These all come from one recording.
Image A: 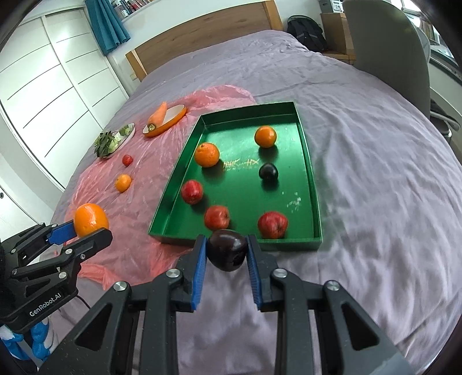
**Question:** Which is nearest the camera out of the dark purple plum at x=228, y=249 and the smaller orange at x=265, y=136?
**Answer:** The dark purple plum

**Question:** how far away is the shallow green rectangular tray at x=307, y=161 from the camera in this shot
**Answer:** 9.1 inches

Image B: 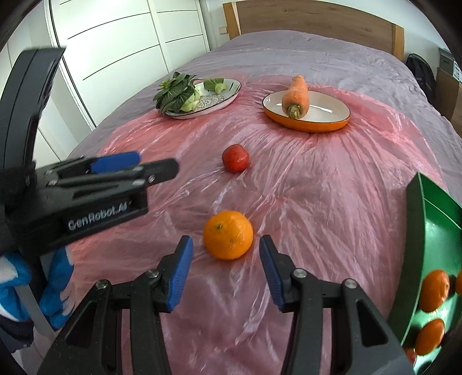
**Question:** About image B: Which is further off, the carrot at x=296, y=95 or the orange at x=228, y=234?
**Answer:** The carrot

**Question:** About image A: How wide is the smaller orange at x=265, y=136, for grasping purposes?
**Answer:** 1.5 inches

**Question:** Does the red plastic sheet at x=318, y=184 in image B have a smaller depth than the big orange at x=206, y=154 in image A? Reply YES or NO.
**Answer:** YES

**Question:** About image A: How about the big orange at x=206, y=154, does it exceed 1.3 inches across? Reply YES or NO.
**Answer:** YES

